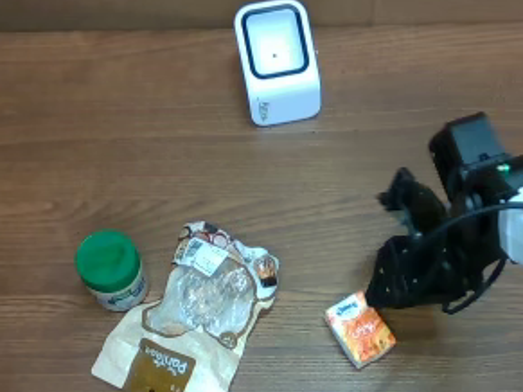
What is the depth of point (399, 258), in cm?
79.1
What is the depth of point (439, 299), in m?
0.809
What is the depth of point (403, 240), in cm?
80.2
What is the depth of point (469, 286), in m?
0.823
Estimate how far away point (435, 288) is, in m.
0.799
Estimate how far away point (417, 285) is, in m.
0.789
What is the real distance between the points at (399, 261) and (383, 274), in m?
0.057
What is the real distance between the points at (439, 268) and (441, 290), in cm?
3.2
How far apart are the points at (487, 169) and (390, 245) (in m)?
0.156
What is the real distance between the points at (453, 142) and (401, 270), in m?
0.130
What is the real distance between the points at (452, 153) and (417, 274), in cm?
12.1
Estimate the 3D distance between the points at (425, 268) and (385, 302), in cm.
7.4
